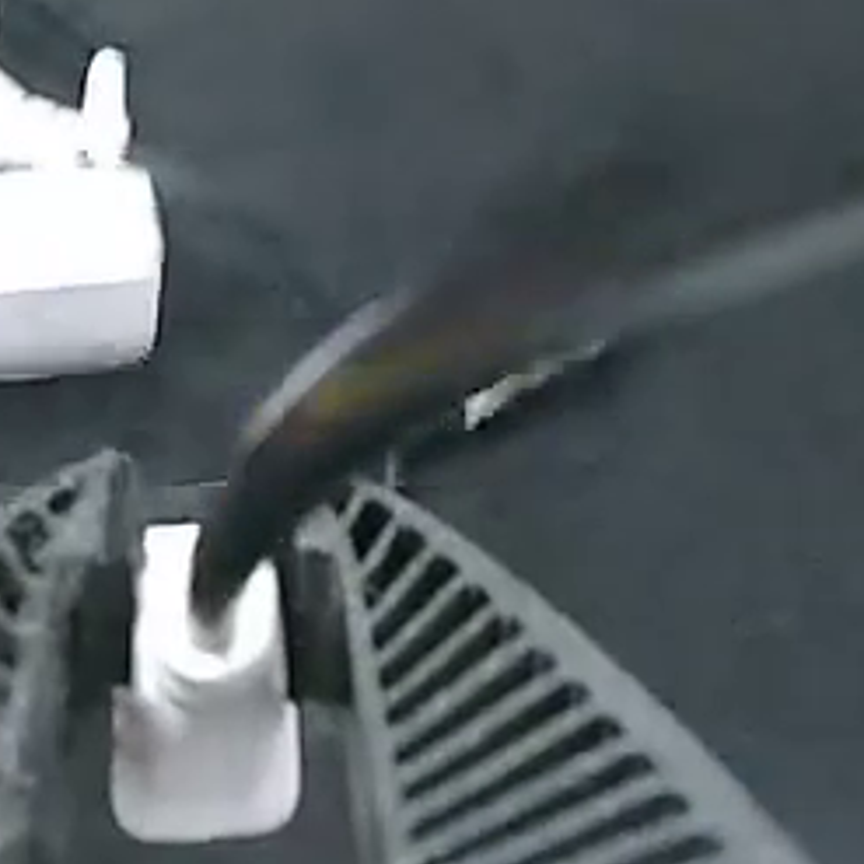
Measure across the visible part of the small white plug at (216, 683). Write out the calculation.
Physical size: about 1.2 cm
Opposite edges: (127, 683), (288, 683)
Apparent size = 288 - 127 = 161 px
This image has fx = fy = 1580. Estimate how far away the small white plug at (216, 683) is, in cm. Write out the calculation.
Distance = focal length * physical size / apparent size = 1580 * 1.2 / 161 = 11.8 cm
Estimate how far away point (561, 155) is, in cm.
35.1
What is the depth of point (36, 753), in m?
0.097
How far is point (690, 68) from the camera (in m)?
0.375
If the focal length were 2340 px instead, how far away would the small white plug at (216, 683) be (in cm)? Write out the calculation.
Distance = focal length * physical size / apparent size = 2340 * 1.2 / 161 = 17.4 cm
